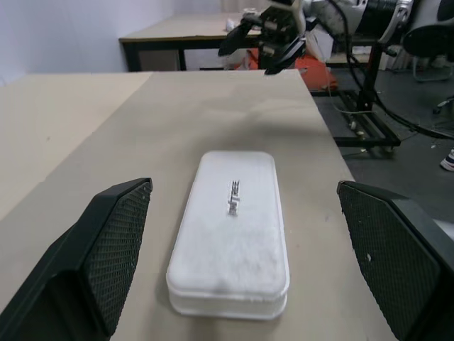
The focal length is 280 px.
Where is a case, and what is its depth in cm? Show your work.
Location: (230, 230)
Opposite edges: (177, 235), (284, 235)
Span in the image = 284 - 177 = 107 px
Real span: about 8.4 cm
Depth = focal length * real span / span in the image = 280 * 8.4 / 107 = 22.0 cm
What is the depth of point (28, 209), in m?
0.292
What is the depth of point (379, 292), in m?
0.076
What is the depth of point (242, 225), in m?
0.228
